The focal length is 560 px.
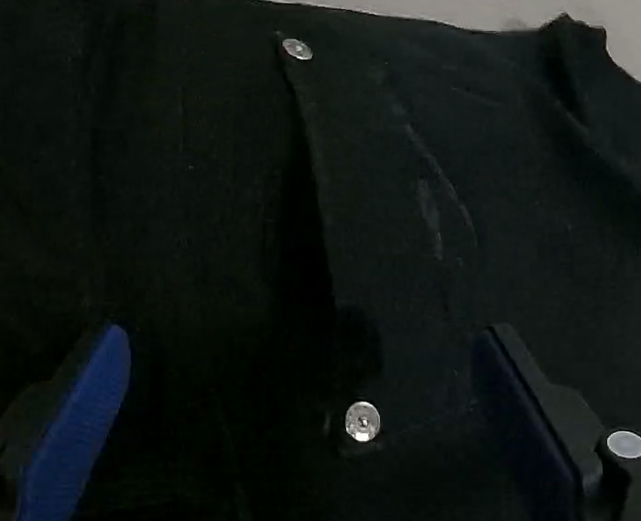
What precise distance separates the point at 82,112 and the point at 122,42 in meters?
0.028

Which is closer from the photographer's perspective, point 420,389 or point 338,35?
point 420,389

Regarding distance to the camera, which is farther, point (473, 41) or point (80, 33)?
point (473, 41)

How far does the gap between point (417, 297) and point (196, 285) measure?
71mm

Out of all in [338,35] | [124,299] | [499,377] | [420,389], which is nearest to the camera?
[499,377]

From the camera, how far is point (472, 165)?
0.708 ft

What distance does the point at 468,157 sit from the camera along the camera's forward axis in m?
0.216

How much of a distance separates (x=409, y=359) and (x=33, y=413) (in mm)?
115

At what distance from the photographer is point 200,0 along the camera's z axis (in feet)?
0.581

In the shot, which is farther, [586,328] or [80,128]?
[586,328]

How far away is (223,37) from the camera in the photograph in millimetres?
176

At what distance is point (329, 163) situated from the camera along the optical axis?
179mm

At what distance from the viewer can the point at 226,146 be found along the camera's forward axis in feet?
0.541

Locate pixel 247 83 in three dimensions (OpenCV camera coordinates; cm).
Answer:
(-2.3, -5.6, 17.5)

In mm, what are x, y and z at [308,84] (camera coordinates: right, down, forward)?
(-4, -59, 185)

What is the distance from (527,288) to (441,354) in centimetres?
5.4

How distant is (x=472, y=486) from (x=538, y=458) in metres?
0.085

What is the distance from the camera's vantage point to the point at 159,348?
0.140m

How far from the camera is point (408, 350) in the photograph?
172mm

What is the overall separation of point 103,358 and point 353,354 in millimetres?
79

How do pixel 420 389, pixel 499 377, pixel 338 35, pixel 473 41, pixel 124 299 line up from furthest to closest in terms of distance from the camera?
pixel 473 41, pixel 338 35, pixel 420 389, pixel 124 299, pixel 499 377

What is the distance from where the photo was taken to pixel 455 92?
22.6cm

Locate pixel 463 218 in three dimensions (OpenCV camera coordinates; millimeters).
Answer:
(52, -15, 204)
